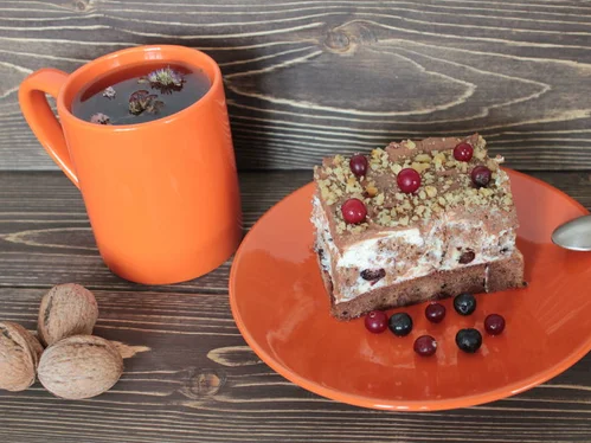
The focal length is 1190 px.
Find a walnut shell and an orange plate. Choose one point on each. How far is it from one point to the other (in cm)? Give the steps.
Walnut shell: pixel (79, 367), depth ≈ 54.5 cm
Orange plate: pixel (390, 359), depth ≈ 56.1 cm
Difference across the image ≈ 14.2 cm
Depth difference = 56.1 − 54.5 = 1.6 cm
Straight-line distance = √(difference across the image² + depth difference²) = √(14.2² + 1.6²) = 14.3 cm
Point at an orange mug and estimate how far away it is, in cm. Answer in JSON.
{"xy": [147, 171], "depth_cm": 56.8}
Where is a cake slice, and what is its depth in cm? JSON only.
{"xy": [413, 224], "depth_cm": 56.7}
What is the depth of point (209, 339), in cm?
58.7
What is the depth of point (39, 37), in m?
0.653
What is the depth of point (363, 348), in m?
0.568
